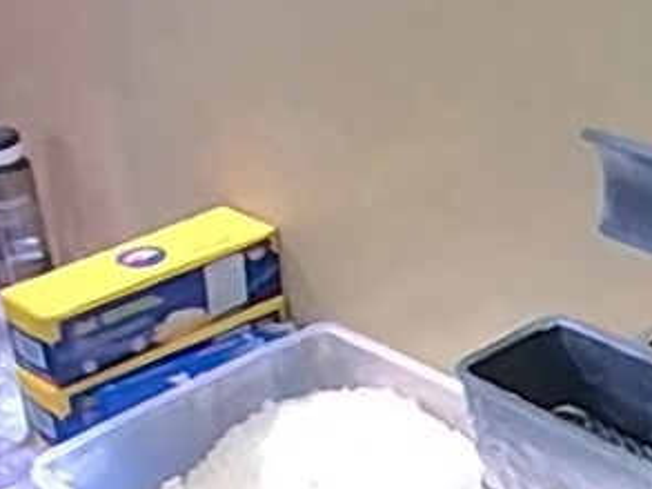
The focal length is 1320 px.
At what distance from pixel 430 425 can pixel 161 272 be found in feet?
0.967

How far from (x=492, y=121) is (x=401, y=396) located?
0.269 m

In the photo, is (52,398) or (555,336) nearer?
(555,336)

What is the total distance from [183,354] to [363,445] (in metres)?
0.203

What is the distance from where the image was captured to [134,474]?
1.193 m

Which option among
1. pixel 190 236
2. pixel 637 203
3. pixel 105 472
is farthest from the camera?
pixel 190 236

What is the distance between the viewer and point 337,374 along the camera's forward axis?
1.294m

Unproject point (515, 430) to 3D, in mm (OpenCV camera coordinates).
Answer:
(103, 101, 711)

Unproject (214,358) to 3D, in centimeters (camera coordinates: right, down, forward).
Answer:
(-10.9, 11.2, 128.2)

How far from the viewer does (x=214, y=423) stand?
1.237 metres

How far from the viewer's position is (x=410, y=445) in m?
1.197

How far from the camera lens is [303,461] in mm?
1207

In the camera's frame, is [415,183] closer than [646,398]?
No

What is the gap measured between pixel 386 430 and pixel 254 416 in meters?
0.129

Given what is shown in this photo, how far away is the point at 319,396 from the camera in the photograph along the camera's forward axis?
127.5cm

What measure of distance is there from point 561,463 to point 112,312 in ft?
2.004

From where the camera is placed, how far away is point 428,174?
50.69 inches

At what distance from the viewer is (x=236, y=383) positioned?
4.142 ft

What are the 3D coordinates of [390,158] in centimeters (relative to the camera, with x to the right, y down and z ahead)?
(6.3, -8.3, 130.2)

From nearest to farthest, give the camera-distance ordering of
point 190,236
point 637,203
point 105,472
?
1. point 637,203
2. point 105,472
3. point 190,236

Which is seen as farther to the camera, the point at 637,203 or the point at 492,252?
the point at 492,252

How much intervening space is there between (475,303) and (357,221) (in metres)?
0.148

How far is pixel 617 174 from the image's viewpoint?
719mm
